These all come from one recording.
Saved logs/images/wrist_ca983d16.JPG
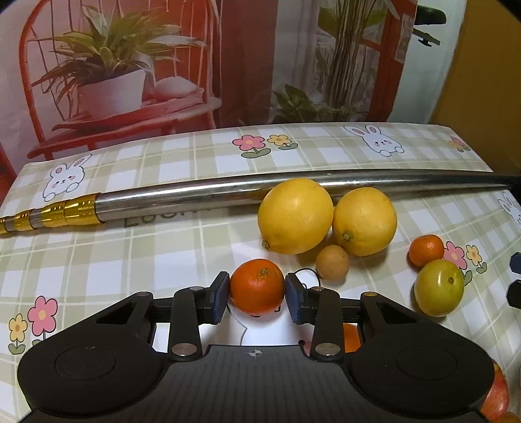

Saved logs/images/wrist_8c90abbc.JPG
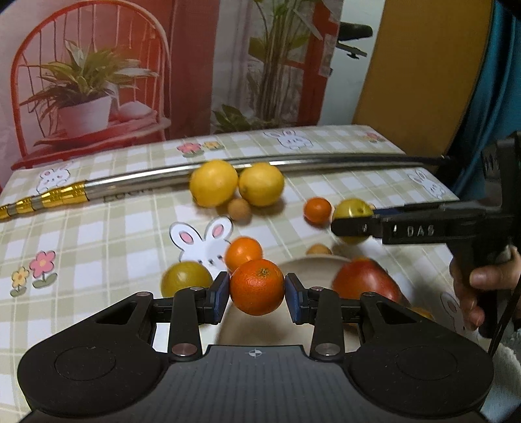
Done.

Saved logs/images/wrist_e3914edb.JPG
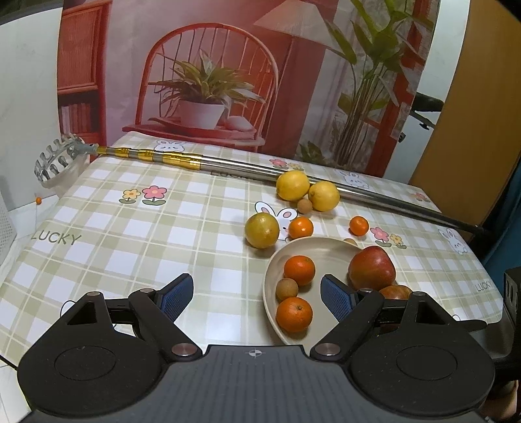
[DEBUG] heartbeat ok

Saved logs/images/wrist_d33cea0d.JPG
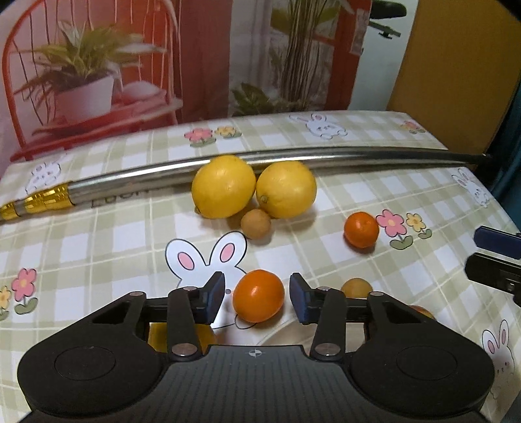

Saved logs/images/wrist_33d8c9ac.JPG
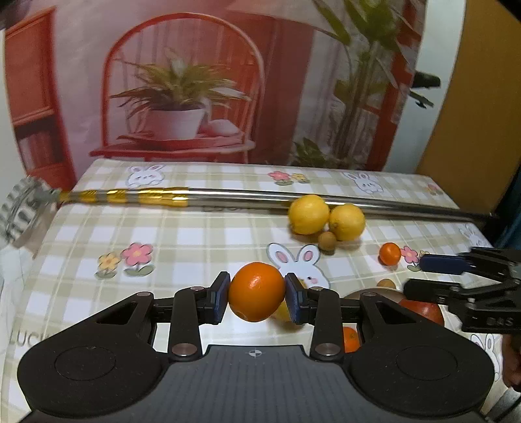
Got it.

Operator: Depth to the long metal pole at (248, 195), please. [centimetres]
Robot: 36.7 cm
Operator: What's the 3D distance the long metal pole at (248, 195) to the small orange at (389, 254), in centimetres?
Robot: 22.9 cm
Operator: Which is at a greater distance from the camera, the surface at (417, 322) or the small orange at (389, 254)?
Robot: the small orange at (389, 254)
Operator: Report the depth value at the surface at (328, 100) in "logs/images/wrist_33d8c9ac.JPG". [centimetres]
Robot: 61.1 cm
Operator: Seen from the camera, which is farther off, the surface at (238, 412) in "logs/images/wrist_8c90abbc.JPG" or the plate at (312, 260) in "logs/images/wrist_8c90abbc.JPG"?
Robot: the plate at (312, 260) in "logs/images/wrist_8c90abbc.JPG"
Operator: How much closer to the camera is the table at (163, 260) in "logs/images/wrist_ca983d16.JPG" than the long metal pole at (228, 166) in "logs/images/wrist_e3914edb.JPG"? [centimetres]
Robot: 26.8 cm
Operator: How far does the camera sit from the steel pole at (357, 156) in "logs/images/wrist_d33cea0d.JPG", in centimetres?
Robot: 28.9 cm
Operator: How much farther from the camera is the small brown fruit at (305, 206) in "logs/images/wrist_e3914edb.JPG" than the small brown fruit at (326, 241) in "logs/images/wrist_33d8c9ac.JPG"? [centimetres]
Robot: 8.6 cm
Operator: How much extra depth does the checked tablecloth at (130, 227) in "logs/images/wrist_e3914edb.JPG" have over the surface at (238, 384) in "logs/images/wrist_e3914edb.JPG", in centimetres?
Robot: 26.3 cm
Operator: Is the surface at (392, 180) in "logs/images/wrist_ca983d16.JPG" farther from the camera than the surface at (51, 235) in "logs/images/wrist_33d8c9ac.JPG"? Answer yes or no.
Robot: no
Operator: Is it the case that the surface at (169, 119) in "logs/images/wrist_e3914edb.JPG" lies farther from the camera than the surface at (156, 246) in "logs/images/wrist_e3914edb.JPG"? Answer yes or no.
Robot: yes
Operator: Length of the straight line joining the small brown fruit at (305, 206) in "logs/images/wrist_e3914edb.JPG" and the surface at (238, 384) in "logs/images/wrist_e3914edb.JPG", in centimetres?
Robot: 37.6 cm
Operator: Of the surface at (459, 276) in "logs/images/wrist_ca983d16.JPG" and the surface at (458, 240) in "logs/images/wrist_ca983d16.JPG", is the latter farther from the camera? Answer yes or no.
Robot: yes
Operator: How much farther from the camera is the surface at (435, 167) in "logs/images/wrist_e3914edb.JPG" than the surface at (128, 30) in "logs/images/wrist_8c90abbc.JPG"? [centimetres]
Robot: 28.1 cm
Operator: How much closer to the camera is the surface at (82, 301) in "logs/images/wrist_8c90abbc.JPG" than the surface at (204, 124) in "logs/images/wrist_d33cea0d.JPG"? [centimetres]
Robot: 17.0 cm
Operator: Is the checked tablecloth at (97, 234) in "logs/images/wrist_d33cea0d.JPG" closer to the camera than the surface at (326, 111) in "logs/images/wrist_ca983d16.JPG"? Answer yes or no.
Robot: yes
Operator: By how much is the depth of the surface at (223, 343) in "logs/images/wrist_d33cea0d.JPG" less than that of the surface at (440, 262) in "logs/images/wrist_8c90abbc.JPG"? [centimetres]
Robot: 11.9 cm
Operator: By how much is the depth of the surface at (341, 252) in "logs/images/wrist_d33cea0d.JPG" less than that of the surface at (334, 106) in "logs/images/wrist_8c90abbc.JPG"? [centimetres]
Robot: 83.9 cm
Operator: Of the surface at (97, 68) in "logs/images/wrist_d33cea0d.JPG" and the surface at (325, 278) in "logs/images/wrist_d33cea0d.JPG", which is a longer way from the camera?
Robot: the surface at (97, 68) in "logs/images/wrist_d33cea0d.JPG"
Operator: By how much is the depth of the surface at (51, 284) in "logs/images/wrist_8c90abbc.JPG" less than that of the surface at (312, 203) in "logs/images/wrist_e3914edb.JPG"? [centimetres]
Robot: 22.8 cm
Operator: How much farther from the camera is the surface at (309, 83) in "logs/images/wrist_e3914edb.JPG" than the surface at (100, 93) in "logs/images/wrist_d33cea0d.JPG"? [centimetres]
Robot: 26.4 cm
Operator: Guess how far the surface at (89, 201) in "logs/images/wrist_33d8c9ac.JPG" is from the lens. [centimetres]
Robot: 33.6 cm
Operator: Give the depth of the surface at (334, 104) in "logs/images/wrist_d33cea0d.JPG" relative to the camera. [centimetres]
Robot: 63.9 cm
